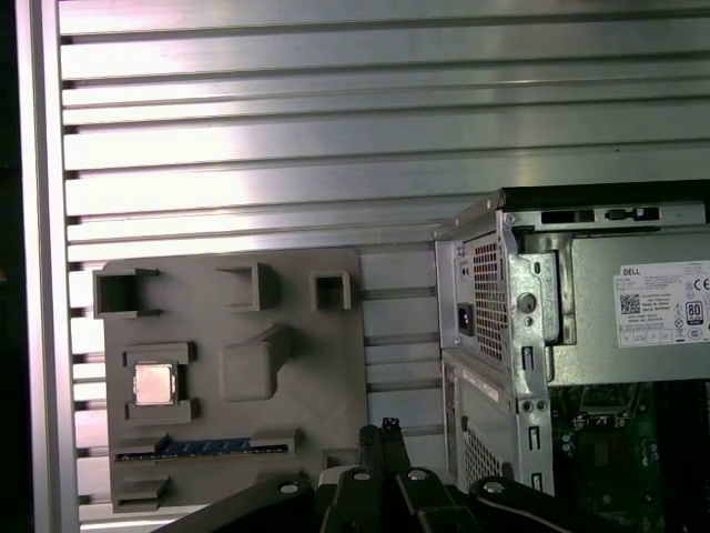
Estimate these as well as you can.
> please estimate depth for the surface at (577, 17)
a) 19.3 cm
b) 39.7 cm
b
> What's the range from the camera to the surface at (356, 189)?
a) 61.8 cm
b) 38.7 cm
b
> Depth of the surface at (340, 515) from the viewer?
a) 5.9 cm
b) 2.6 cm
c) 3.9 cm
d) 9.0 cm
d
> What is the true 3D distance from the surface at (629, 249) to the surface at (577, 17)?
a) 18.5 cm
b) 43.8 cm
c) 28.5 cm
c
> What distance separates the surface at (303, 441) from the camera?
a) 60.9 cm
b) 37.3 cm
b
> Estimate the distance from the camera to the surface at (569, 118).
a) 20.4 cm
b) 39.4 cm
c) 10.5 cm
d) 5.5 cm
b
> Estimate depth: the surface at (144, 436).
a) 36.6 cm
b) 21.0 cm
a
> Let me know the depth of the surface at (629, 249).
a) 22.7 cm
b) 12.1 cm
a
